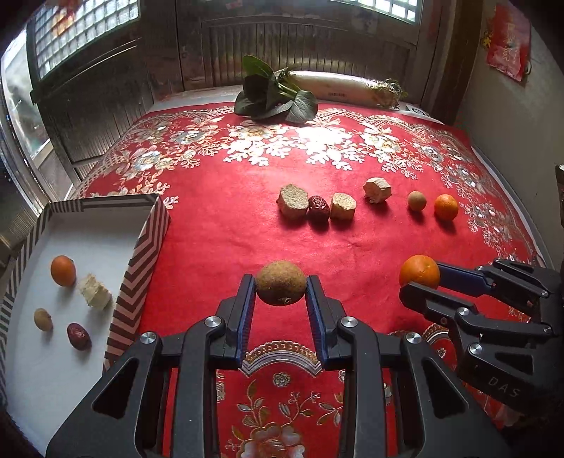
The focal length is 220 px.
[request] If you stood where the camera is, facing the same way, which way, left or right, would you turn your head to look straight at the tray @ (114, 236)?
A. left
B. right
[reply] A
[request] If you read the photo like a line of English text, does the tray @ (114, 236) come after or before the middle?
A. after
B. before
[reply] B
